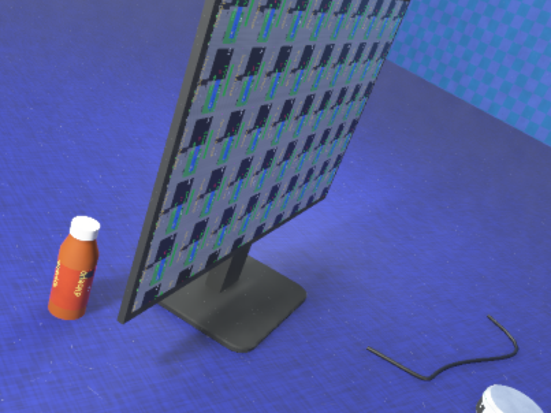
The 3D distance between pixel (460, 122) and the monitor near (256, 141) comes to 2.087 metres.
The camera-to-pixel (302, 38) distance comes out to 0.651 metres.
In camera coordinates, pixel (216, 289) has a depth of 0.842 metres.
